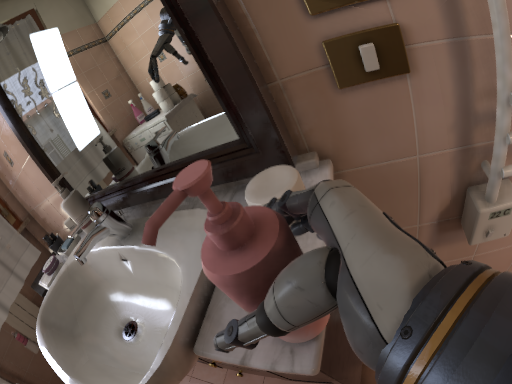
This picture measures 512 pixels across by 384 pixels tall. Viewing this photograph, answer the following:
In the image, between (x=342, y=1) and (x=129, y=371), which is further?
(x=129, y=371)

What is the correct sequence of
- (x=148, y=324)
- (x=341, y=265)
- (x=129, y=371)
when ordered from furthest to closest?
1. (x=148, y=324)
2. (x=129, y=371)
3. (x=341, y=265)

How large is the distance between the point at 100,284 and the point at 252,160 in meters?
0.578

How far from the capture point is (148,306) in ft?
1.641

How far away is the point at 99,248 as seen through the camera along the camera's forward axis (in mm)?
543

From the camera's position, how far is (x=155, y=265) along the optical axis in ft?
1.502

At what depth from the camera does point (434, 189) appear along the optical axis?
0.418 meters

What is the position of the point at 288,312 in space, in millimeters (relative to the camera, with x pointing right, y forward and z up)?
(14, 99, -53)

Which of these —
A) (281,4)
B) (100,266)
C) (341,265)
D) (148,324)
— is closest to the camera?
(341,265)

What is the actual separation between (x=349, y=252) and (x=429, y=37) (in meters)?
0.366

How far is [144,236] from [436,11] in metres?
0.429

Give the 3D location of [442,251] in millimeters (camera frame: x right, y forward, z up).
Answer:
(511, 531, -163)

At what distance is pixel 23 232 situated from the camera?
117.6 centimetres

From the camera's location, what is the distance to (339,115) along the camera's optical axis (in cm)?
37.8

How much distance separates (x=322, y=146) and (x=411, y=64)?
21.2 centimetres

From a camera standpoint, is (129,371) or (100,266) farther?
(100,266)

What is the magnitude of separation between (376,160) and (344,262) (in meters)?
0.389

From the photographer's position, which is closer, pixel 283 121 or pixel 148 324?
pixel 283 121

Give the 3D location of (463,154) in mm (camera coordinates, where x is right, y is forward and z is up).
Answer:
(391, 348, 71)

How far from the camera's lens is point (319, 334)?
0.715ft

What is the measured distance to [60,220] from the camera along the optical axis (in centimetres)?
101.8

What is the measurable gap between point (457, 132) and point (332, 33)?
0.277 metres

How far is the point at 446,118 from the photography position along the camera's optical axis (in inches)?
12.57
